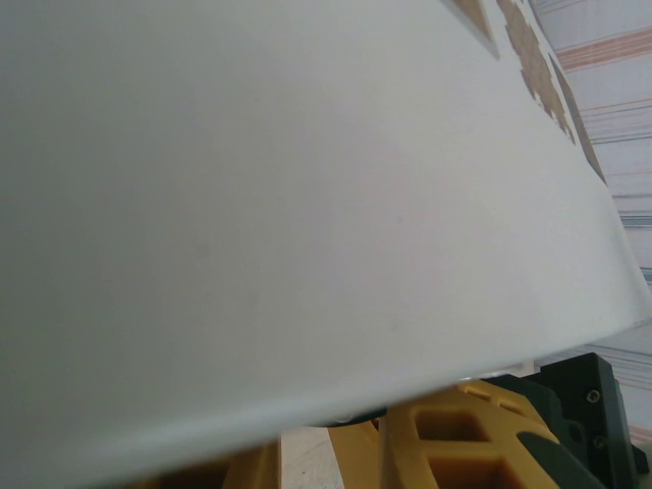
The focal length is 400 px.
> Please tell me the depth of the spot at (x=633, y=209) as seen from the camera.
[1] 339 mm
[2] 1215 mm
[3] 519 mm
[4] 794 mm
3
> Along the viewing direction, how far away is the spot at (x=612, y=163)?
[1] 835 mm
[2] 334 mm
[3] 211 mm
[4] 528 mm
4
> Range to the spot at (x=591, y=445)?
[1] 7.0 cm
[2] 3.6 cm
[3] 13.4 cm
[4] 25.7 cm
3
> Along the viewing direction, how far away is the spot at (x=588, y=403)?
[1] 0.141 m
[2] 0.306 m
1
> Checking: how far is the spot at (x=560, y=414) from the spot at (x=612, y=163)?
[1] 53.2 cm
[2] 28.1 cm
1
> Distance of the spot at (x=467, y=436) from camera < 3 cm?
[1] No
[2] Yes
1
